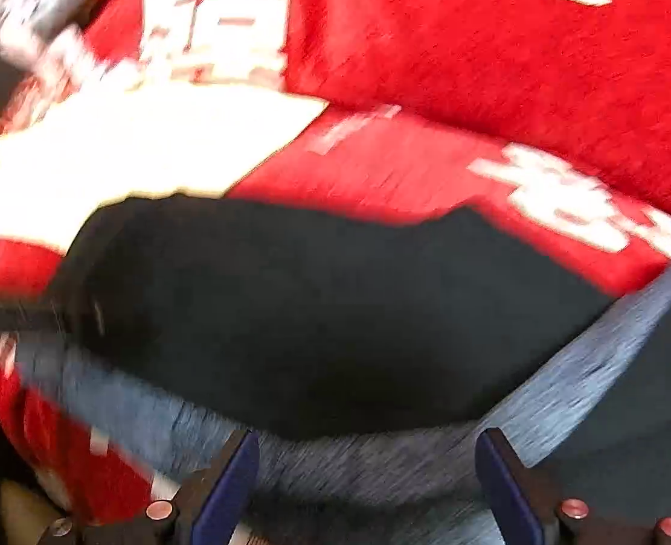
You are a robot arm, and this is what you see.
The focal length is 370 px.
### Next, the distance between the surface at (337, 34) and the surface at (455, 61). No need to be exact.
About 165 mm

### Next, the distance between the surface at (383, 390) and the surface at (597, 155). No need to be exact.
About 400 mm

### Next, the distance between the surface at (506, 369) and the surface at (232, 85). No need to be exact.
About 577 mm

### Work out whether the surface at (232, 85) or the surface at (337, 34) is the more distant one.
The surface at (232, 85)

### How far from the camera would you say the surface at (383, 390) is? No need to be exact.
About 159 mm

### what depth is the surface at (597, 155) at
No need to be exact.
About 352 mm

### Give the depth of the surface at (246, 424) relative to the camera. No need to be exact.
About 153 mm

